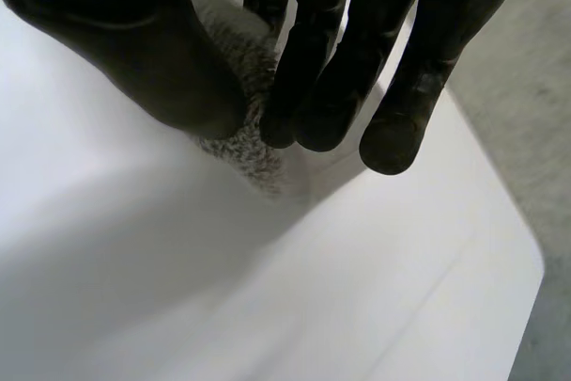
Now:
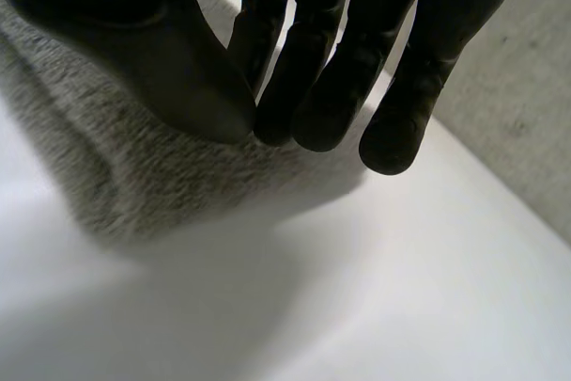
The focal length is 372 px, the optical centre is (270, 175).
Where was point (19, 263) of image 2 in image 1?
out of view
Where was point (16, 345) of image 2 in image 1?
out of view
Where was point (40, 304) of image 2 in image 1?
out of view
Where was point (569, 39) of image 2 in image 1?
out of view
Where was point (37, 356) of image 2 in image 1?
out of view
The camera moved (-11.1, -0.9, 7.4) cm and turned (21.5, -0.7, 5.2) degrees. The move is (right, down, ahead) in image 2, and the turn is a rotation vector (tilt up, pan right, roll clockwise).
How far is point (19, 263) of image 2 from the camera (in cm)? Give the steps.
In image 1: out of view, so can't triangulate
Estimated depth ≈ 11.0 cm
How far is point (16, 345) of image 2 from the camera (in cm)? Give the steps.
In image 1: out of view, so can't triangulate
Estimated depth ≈ 9.7 cm
